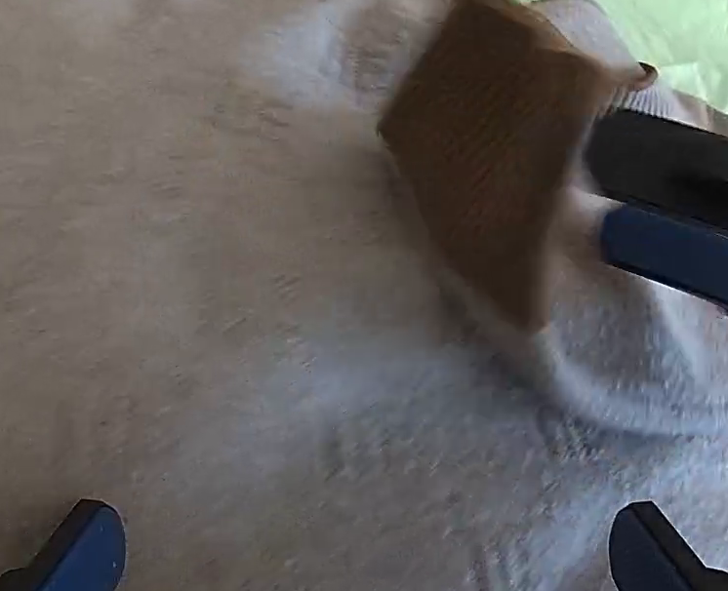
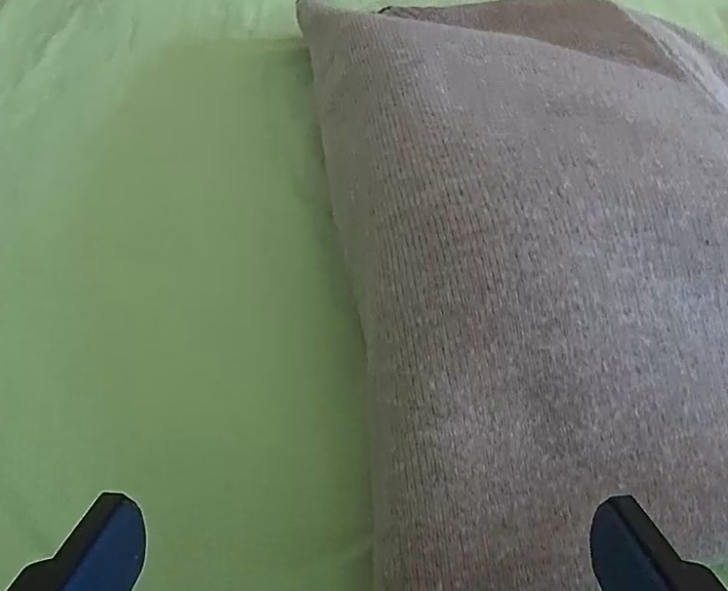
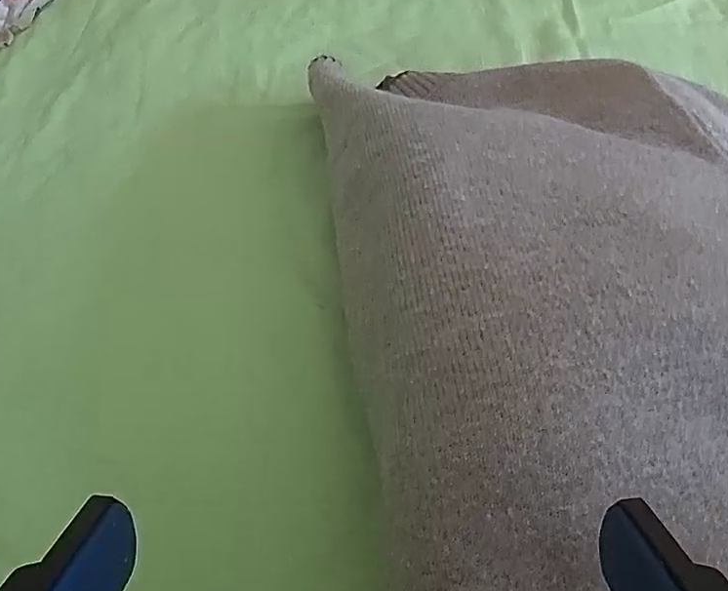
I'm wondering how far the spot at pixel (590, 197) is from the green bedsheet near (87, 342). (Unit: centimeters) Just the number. 21.2
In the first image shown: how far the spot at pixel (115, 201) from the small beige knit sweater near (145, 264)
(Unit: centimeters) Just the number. 2.2
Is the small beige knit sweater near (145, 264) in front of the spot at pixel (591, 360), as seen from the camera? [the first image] yes
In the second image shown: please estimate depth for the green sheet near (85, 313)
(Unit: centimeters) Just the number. 22.6
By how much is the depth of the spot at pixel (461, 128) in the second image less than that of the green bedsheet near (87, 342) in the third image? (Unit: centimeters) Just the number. 5.8
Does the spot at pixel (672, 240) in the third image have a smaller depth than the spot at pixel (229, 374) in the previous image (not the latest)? yes
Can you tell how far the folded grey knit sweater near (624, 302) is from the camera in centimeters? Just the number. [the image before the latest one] 15.6
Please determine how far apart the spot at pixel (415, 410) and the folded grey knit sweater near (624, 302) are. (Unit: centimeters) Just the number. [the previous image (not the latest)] 6.5
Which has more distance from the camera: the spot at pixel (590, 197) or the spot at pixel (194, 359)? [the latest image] spot at pixel (194, 359)
